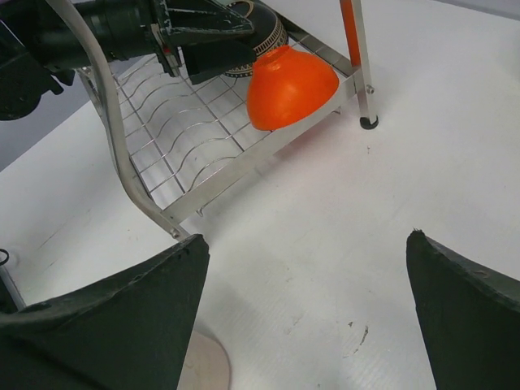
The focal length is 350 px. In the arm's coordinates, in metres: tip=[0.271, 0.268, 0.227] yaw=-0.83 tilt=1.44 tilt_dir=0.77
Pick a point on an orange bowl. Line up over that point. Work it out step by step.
Orange bowl: at (292, 85)
Where the gripper would land: (361, 334)
Offset right in the picture ≈ -0.042 m
Offset up in the picture ≈ 0.227 m
Picture right, in the arm's axes = (cos(yaw), sin(yaw)) = (cos(-0.83), sin(-0.83)) = (0.675, -0.738)
Picture up, in the arm's axes = (-sin(yaw), cos(yaw)) = (0.738, 0.675)
Move = offset right × picture right + offset up × picture up = -0.042 × (0.675, -0.738) + 0.227 × (0.738, 0.675) = (0.139, 0.184) m
Target = tip + move = (0.271, 0.268) + (0.139, 0.184) = (0.410, 0.452) m
Length of the move = √(0.139² + 0.184²) = 0.231 m
Lined up to begin with (within 0.02 m)? 0.231 ≥ 0.02, so no
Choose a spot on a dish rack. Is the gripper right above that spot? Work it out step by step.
Dish rack: at (188, 146)
Where the gripper would land: (361, 334)
Offset right in the picture ≈ -0.194 m
Offset up in the picture ≈ 0.222 m
Picture right, in the arm's axes = (cos(yaw), sin(yaw)) = (cos(-0.83), sin(-0.83)) = (0.675, -0.738)
Picture up, in the arm's axes = (-sin(yaw), cos(yaw)) = (0.738, 0.675)
Move = offset right × picture right + offset up × picture up = -0.194 × (0.675, -0.738) + 0.222 × (0.738, 0.675) = (0.033, 0.293) m
Target = tip + move = (0.271, 0.268) + (0.033, 0.293) = (0.304, 0.561) m
Length of the move = √(0.033² + 0.293²) = 0.295 m
Lined up (within 0.02 m)? 0.295 ≥ 0.02, so no
